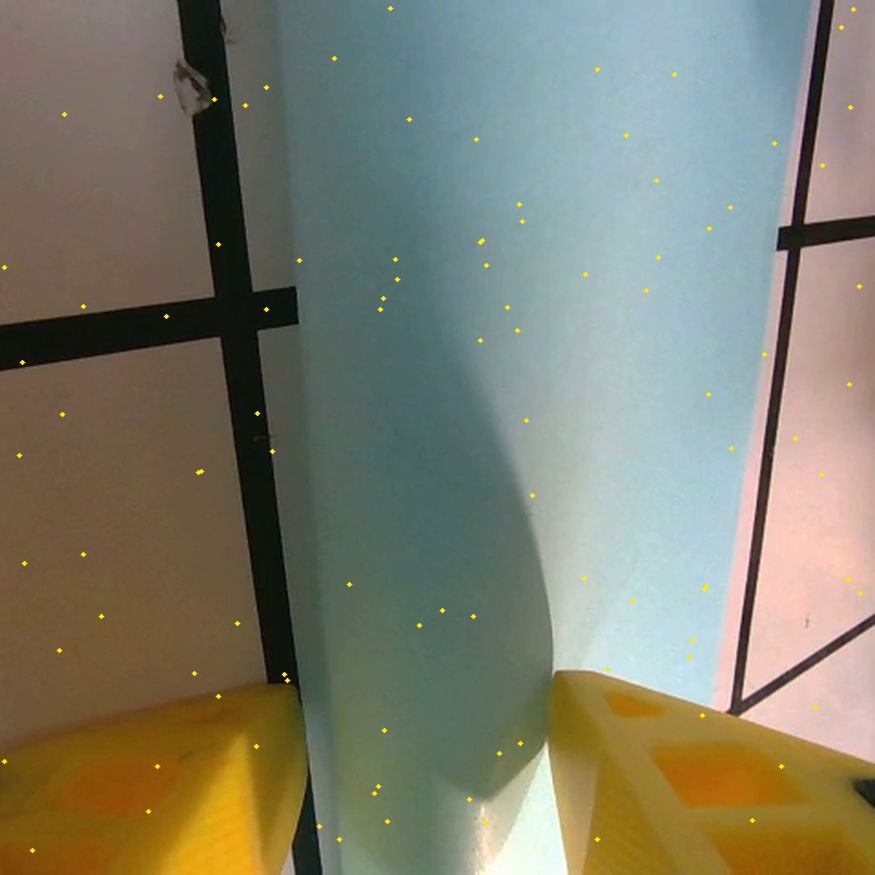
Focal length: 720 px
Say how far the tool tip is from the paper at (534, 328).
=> 2.0 inches.
